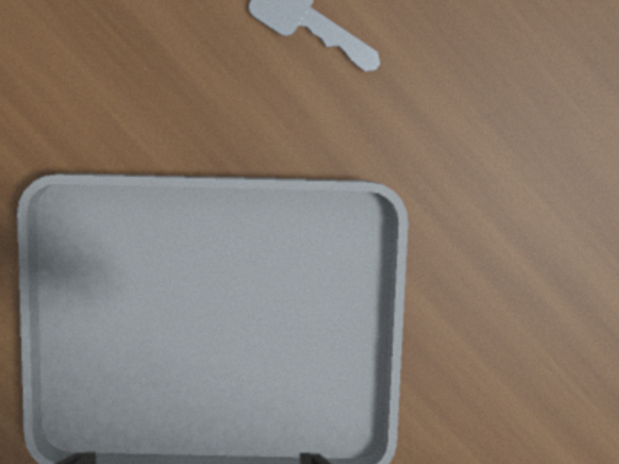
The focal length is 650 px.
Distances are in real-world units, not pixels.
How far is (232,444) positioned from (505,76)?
17.5 centimetres

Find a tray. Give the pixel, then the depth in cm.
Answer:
(212, 322), 24.9 cm

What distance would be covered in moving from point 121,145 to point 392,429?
0.147m

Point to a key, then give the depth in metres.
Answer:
(299,12), 0.234 metres

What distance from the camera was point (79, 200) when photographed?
0.788 ft

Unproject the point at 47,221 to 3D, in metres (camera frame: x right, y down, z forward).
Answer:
(-0.098, -0.004, 0.241)

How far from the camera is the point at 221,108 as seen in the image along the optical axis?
0.241 metres

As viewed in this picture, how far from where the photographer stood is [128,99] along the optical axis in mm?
239

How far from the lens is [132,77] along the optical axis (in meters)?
0.238

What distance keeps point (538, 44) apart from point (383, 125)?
63 mm

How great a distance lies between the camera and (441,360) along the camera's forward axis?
0.259m

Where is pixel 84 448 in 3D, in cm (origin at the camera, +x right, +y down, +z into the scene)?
(-8.8, 8.5, 25.4)

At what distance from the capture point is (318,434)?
25.8 centimetres

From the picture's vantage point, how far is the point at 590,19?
0.243 metres

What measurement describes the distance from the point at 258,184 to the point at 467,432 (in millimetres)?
130

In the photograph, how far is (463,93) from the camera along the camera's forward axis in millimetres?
245
